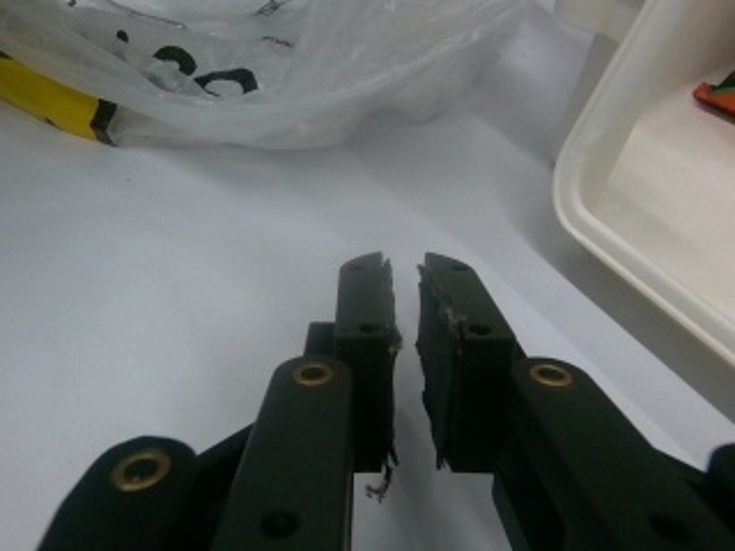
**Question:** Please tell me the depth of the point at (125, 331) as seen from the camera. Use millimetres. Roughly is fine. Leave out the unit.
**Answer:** 127

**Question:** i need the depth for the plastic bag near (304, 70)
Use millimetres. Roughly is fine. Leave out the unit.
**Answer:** 168

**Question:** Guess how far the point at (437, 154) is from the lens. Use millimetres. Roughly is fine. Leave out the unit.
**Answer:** 185

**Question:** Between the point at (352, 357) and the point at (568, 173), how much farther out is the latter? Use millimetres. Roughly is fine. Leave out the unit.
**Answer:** 43

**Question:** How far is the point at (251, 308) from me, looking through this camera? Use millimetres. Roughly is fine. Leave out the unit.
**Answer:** 135

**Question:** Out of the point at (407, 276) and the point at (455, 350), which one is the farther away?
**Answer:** point at (407, 276)

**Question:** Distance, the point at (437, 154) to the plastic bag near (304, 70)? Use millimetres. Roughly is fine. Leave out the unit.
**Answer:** 56

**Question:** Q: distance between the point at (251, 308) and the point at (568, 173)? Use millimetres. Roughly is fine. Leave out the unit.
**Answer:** 87

